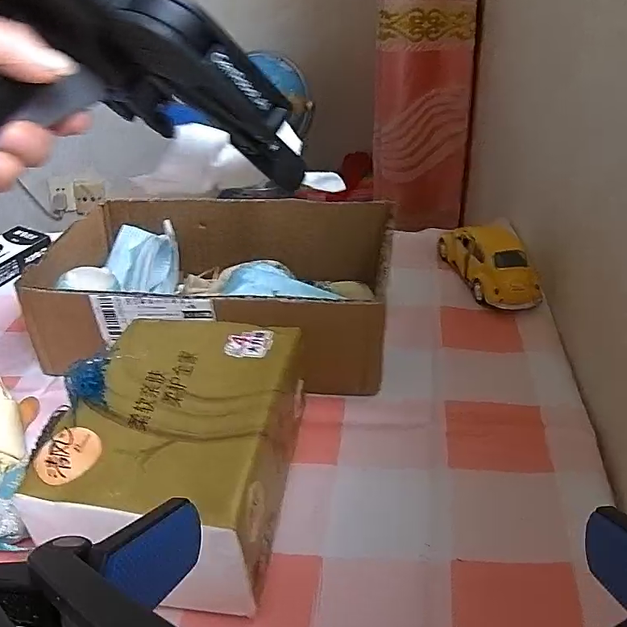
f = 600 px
### Does the yellow toy car come in narrower than 0.071 m?
Yes

### Is the yellow toy car to the left or right of the cardboard box near column 324, row 243 in the image?
Right

